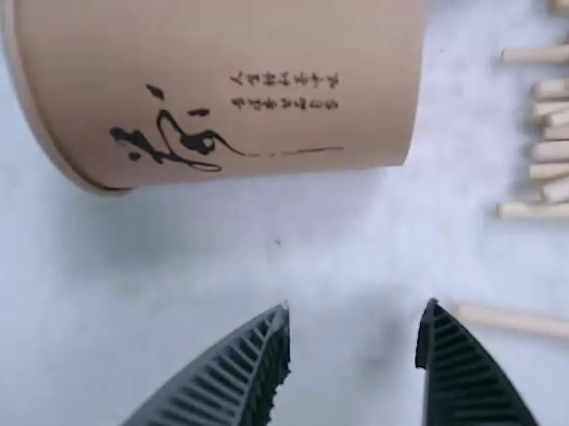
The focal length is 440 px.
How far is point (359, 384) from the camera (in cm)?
14.6
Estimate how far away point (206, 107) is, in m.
0.089
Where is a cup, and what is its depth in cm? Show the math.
Position in the image: (225, 87)
Endpoints: (17, 96), (417, 96)
Apparent size = 417 - 17 = 400 px
Actual size: about 8.1 cm
Distance from the camera = focal length * actual size / apparent size = 440 * 8.1 / 400 = 8.9 cm
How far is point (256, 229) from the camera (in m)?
0.159
